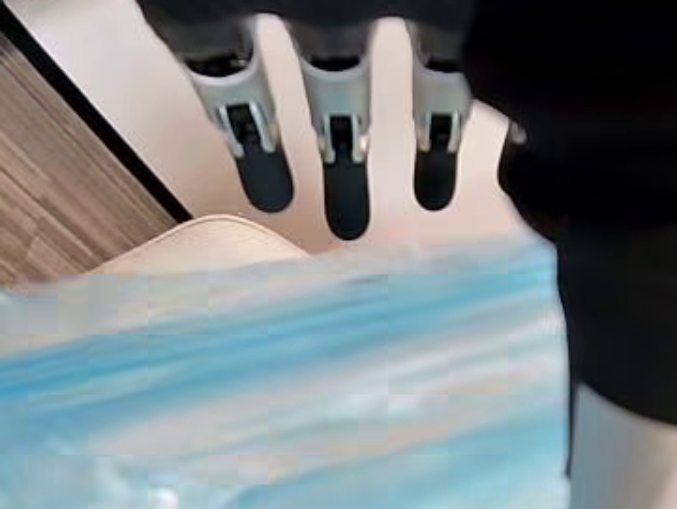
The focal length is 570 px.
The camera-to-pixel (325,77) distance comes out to 14.1 cm.
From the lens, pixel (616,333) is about 5.4 cm away.
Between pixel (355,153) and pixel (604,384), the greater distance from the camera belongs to pixel (355,153).
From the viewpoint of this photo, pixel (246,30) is 10.8 cm away.
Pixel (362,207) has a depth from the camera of 20.5 cm.
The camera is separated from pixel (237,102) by 14.8 cm.
